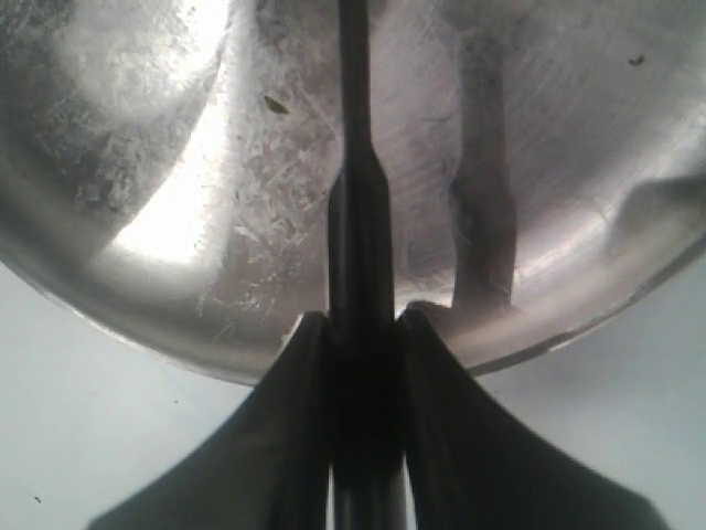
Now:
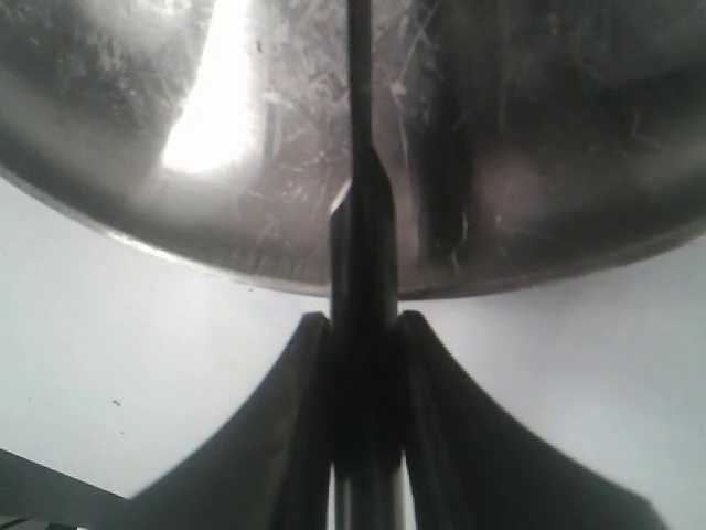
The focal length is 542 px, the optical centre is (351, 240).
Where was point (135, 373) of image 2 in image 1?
[56, 478]
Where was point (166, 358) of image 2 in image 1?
[86, 466]
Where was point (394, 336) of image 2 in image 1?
on the gripper
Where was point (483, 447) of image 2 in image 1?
on the gripper
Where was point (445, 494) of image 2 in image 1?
on the gripper
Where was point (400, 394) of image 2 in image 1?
on the gripper
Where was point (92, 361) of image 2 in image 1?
[19, 464]
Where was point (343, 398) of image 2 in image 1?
on the gripper
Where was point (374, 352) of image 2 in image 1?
on the gripper
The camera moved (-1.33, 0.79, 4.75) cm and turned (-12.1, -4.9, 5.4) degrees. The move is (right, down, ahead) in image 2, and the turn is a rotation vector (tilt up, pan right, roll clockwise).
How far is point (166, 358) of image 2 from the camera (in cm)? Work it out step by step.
In image 1: (86, 466)
Lens distortion: small
Without the rotation = (86, 466) rotated by (12.1, 4.9, -5.4) degrees = (171, 355)
Shift in x = 171 - 166 = 5 px, too small to triangulate
Estimated depth ≈ 18.1 cm
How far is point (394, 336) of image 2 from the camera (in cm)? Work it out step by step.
In image 1: it moves with the camera, so can't triangulate
Estimated depth ≈ 10.5 cm
